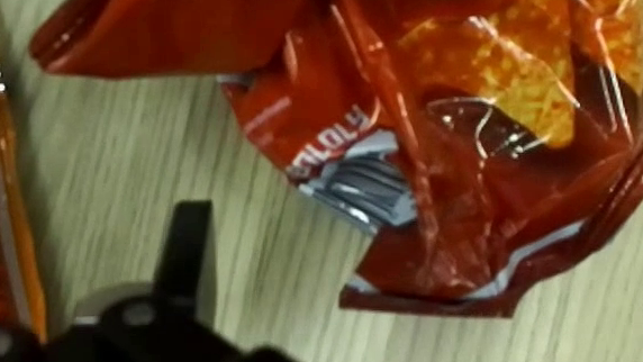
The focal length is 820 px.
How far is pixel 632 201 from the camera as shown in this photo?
0.583 feet

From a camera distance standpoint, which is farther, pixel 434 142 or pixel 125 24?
pixel 434 142

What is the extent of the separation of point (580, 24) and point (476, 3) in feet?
0.07

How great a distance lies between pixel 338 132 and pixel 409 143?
1.5 centimetres

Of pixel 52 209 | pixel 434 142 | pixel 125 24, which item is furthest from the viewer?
pixel 52 209

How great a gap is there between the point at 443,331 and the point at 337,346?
2.8cm

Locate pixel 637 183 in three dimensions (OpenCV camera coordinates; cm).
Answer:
(6.7, 0.0, 17.7)

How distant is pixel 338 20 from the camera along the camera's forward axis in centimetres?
15.5

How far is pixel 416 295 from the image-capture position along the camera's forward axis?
0.490 feet

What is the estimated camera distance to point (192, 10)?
0.460ft

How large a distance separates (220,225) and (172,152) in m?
0.02

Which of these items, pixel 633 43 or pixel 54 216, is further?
pixel 54 216

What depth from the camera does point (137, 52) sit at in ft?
0.46

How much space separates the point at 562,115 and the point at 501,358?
79 mm

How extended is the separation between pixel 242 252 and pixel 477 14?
0.08 m

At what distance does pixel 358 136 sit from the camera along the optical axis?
161 millimetres

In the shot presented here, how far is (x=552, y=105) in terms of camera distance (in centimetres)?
16.5

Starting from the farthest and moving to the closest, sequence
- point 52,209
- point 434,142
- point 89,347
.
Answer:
1. point 52,209
2. point 434,142
3. point 89,347

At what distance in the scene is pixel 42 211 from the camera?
189mm

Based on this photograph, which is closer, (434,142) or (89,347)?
(89,347)

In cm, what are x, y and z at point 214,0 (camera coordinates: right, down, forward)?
(-1.9, -3.2, 14.1)

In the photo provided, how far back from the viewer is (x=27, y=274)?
0.592ft

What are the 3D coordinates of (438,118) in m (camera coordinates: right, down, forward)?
(0.022, -0.012, 0.159)
